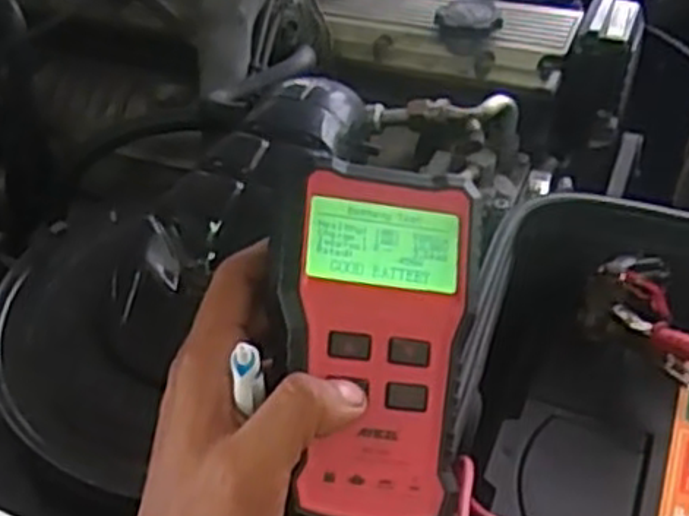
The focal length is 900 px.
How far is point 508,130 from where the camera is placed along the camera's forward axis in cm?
84.8

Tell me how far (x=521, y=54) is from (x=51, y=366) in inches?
22.37

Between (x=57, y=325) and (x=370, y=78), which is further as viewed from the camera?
(x=370, y=78)

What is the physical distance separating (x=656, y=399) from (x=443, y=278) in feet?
0.914

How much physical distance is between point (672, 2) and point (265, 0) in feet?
1.631

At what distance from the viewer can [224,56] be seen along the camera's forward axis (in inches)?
36.33

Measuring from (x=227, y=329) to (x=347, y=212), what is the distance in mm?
68

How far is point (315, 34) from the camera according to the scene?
0.977 m

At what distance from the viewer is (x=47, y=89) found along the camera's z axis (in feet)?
3.320

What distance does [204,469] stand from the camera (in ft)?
1.065

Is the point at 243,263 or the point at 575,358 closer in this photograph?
the point at 243,263

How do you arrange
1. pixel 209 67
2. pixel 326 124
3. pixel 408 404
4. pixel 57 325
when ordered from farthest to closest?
pixel 209 67 > pixel 326 124 > pixel 57 325 > pixel 408 404

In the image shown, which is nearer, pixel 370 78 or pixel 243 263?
pixel 243 263

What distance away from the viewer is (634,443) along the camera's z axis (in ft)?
1.872

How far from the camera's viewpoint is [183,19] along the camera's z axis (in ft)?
3.376

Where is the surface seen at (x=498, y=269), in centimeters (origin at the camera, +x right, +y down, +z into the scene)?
(9.4, 0.8, 58.3)

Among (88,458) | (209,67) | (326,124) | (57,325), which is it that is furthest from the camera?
(209,67)

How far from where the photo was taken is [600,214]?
0.632m

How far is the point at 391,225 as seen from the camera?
1.235ft

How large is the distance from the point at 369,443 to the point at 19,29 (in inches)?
28.96

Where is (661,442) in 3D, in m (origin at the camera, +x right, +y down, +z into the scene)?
(0.189, 0.112, 0.572)

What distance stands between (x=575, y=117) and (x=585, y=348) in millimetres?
353

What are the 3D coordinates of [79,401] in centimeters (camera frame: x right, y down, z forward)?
(-17.2, 9.3, 56.8)
